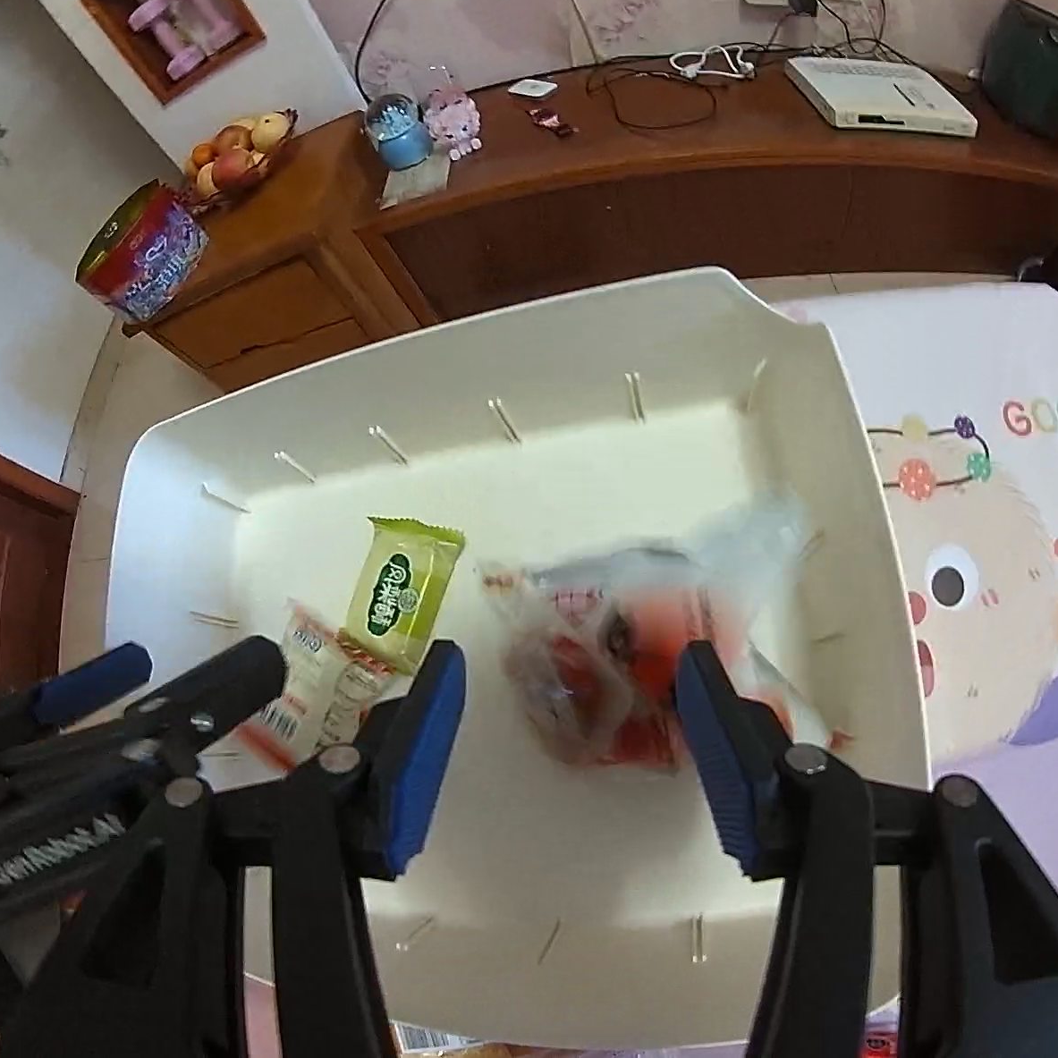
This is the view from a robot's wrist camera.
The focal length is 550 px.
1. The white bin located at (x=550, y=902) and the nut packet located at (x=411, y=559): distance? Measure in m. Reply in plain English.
Roughly 0.164 meters in a straight line.
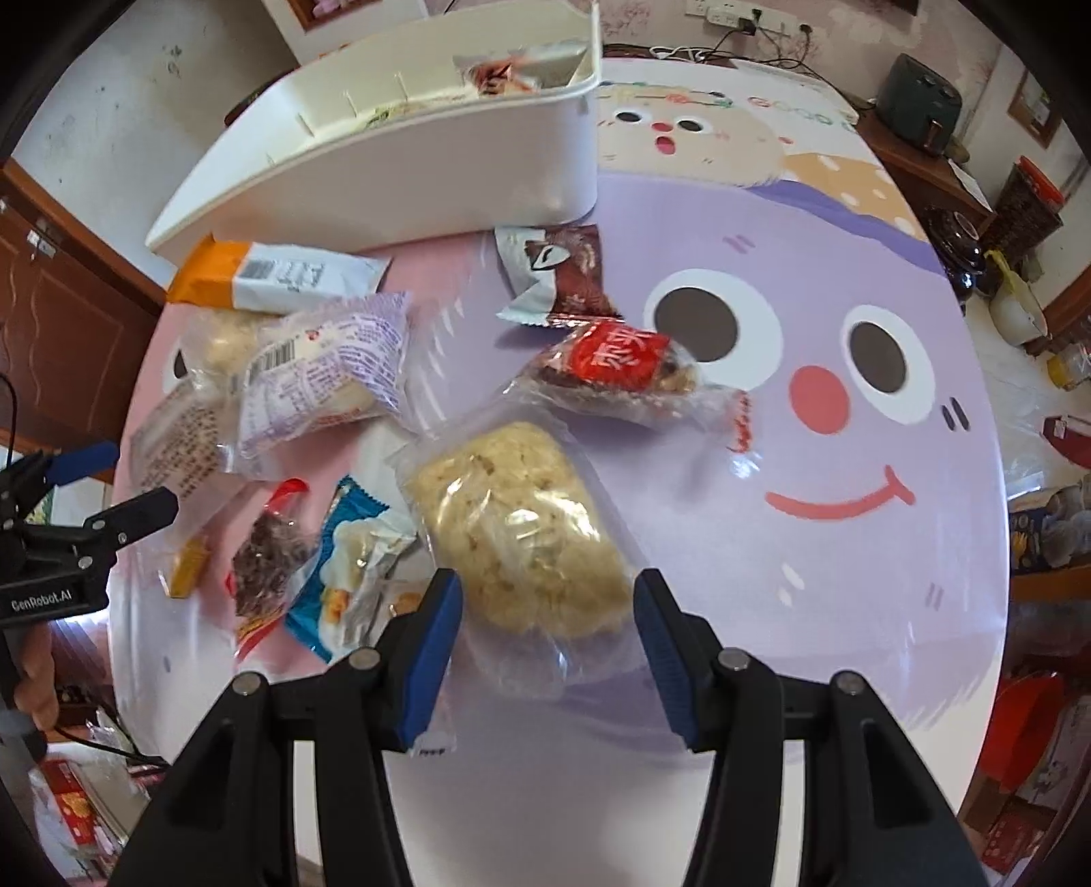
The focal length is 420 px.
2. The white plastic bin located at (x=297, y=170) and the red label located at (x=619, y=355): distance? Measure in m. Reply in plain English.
Roughly 0.176 meters in a straight line.
